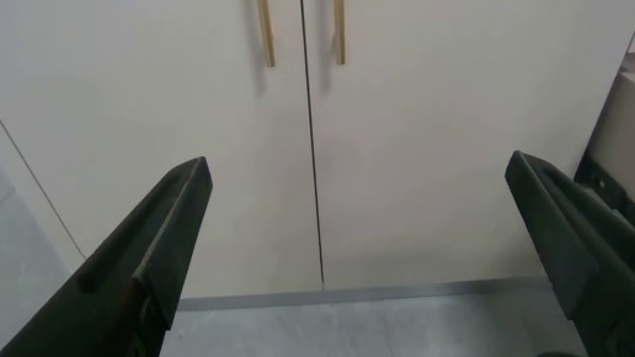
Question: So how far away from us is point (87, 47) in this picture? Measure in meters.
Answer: approx. 0.454 m

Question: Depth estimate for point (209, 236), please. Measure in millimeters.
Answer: approx. 639 mm

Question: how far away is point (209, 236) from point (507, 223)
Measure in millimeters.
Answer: approx. 491 mm

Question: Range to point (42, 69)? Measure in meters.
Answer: approx. 0.466 m

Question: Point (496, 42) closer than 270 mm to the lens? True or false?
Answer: false

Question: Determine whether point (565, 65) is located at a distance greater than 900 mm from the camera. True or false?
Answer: false

